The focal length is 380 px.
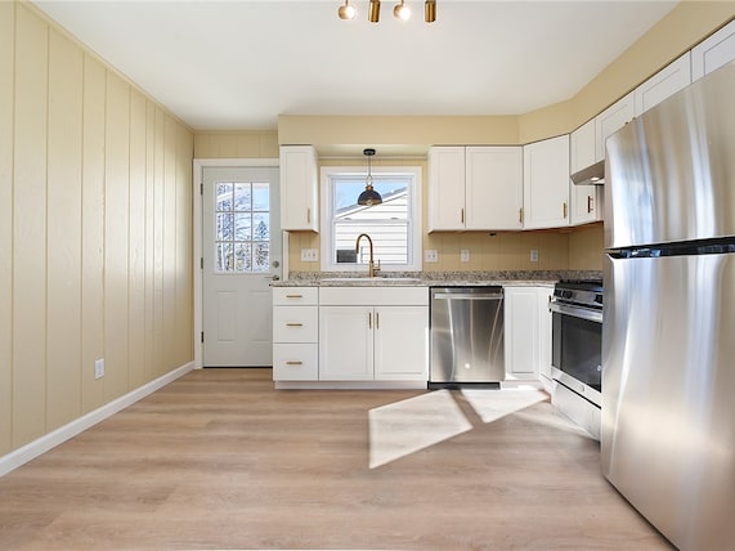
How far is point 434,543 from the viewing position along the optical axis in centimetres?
131

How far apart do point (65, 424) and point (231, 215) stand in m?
2.22

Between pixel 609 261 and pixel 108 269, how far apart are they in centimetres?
289

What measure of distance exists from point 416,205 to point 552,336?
5.74ft

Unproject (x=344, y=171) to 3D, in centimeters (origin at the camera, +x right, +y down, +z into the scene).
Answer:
(-22, -101, 374)

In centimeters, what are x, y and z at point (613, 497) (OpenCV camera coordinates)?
(102, 92, 155)

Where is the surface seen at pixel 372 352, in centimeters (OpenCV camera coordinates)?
(5, 62, 308)

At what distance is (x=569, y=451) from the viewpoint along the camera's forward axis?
197 cm

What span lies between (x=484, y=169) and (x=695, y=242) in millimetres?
2289

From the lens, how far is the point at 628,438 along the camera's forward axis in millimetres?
1459

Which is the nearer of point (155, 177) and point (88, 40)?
point (88, 40)

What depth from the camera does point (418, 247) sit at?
3680 mm

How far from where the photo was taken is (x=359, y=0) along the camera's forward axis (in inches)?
78.1

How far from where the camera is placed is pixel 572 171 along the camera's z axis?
294 centimetres

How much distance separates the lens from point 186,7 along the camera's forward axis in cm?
204

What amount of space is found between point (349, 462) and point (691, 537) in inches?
51.9

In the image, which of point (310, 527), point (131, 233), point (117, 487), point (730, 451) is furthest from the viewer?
point (131, 233)

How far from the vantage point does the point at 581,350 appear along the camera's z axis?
224cm

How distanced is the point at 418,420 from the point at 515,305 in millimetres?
1240

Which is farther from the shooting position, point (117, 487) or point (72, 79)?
point (72, 79)

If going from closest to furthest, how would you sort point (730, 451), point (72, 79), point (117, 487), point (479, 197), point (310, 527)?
point (730, 451)
point (310, 527)
point (117, 487)
point (72, 79)
point (479, 197)

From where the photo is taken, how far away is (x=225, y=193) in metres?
3.88

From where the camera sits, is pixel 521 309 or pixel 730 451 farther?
pixel 521 309
